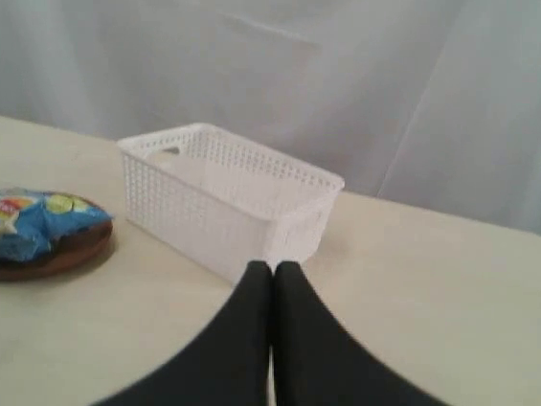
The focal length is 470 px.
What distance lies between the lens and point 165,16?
0.99 meters

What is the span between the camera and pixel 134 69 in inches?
40.98

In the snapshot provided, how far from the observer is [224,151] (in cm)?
61.5

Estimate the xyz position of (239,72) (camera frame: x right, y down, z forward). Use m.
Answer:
(-0.067, -0.287, 1.021)

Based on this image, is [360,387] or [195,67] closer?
[360,387]

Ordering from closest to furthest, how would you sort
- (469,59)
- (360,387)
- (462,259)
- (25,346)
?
(360,387), (25,346), (462,259), (469,59)

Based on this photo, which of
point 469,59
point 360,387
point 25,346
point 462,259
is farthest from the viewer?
point 469,59

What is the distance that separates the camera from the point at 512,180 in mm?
1012

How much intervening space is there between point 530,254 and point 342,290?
31.2cm

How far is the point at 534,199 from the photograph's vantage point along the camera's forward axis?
3.348 ft

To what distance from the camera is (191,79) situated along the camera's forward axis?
3.414ft

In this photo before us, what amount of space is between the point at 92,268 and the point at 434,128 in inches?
30.70

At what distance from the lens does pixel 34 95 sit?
3.475 feet

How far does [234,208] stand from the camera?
419 millimetres

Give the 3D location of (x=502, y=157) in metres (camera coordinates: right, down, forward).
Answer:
(0.481, -0.095, 0.995)

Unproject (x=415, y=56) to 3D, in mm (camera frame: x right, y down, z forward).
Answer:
(290, -296, 945)

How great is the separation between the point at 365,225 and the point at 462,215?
51.5 cm

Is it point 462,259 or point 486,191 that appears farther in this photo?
point 486,191

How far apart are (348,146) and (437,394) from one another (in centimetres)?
71.4

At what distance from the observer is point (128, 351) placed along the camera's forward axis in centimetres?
36.8

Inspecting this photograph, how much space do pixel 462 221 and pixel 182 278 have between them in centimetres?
43.8

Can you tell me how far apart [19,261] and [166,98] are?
71.2 cm

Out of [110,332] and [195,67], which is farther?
[195,67]
